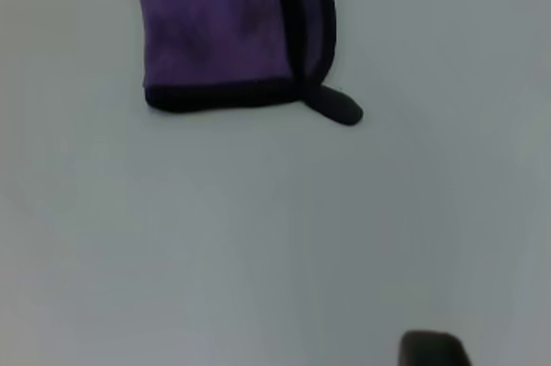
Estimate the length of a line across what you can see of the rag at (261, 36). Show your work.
Real span ≈ 11.6 cm
Endpoints: (143, 41), (334, 33)
Apparent span = √((334 − 143)² + (41 − 33)²) = 191 px
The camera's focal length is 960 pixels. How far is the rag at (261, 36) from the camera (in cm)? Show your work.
Depth = focal length × real span / apparent span = 960 × 11.6 / 191 = 58.3 cm
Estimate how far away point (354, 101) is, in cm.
56.7
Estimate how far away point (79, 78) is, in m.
0.574
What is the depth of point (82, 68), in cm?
57.8
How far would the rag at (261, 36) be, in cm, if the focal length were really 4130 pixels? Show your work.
Depth = focal length × real span / apparent span = 4130 × 11.6 / 191 = 250.8 cm
